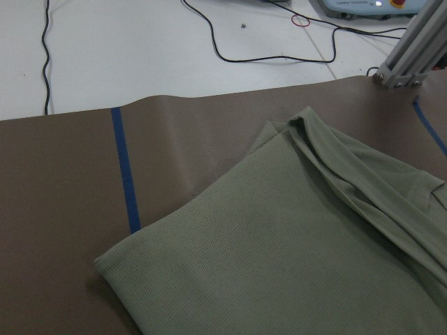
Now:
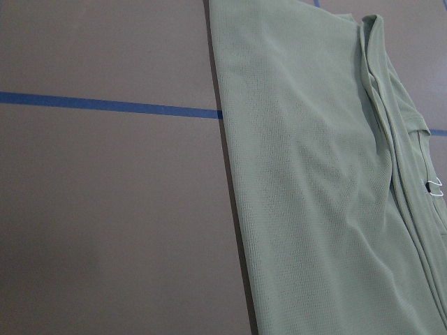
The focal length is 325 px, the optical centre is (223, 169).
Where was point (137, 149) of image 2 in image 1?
out of view
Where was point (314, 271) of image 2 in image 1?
out of view
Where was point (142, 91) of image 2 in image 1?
out of view
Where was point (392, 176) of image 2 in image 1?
out of view
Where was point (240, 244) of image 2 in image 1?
out of view
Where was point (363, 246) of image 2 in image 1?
out of view
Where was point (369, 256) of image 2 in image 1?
out of view
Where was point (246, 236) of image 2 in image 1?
out of view
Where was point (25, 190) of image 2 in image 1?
out of view
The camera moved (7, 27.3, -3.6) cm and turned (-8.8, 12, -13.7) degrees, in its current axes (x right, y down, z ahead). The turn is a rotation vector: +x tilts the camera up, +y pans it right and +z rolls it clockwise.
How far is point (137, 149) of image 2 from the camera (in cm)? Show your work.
Same point in image 1: out of view, so can't triangulate
Depth by eye ≈ 28.9 cm
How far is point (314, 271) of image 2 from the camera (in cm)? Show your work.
Same point in image 1: out of view, so can't triangulate
Depth by eye ≈ 32.0 cm
